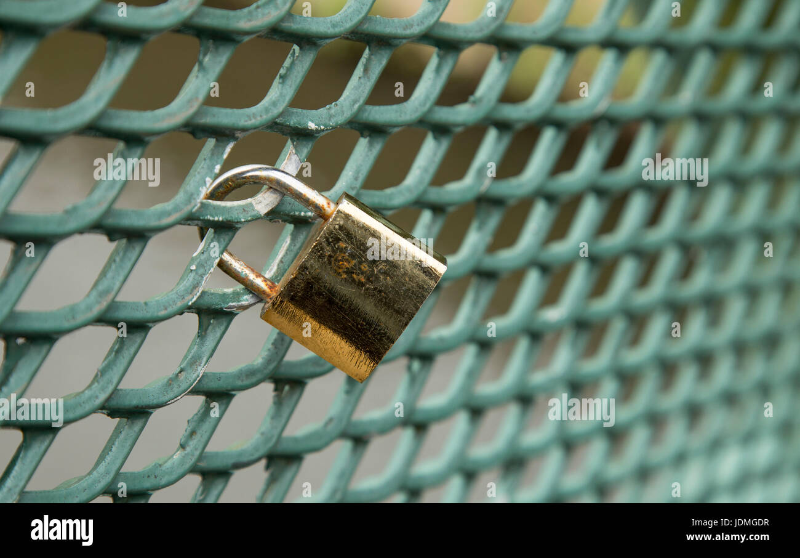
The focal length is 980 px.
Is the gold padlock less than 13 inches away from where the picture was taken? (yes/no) yes
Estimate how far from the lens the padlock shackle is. 9.0 inches
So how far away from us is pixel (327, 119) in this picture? 9.3 inches
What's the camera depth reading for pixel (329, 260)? 8.3 inches
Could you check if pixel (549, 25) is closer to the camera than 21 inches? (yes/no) yes
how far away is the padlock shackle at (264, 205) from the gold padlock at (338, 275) 1.1 inches
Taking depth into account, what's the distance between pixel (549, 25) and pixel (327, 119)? 3.1 inches
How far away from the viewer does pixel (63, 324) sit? 8.5 inches
